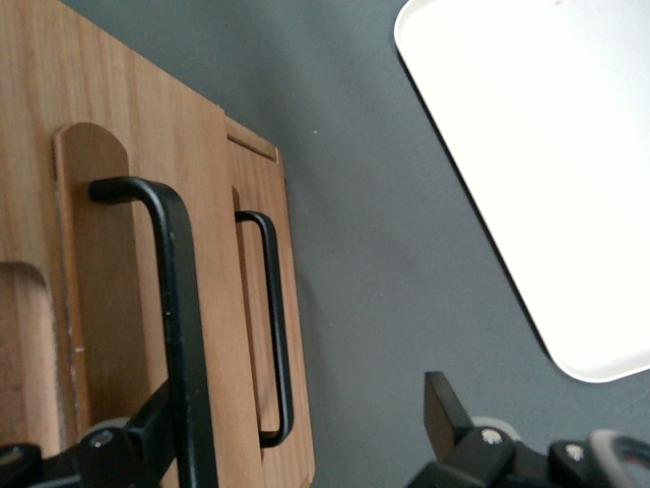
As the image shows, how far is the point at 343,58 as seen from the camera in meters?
0.401

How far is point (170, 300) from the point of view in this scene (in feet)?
0.456

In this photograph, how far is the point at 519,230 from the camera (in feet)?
1.172

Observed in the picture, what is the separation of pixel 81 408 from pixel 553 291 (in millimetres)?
360

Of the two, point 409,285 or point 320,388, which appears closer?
point 409,285

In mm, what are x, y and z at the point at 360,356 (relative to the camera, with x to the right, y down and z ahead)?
(31, 115, 402)

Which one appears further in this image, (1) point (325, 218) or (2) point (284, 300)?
(1) point (325, 218)

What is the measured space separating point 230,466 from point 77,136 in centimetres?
19.4

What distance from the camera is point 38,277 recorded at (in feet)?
0.437

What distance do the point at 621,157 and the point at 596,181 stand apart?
0.090 feet

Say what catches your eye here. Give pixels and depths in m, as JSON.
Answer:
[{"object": "black handle", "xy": [175, 305], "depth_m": 0.139}]

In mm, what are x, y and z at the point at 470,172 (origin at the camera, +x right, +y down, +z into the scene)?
(133, -68, 368)

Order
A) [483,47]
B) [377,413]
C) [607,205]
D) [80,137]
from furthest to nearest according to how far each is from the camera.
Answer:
[377,413]
[483,47]
[607,205]
[80,137]

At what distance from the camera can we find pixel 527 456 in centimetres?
9.6

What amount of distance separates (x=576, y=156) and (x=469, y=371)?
0.219m

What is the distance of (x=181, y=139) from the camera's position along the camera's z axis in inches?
8.96

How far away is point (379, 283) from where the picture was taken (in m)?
0.397

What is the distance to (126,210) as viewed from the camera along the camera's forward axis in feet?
0.563
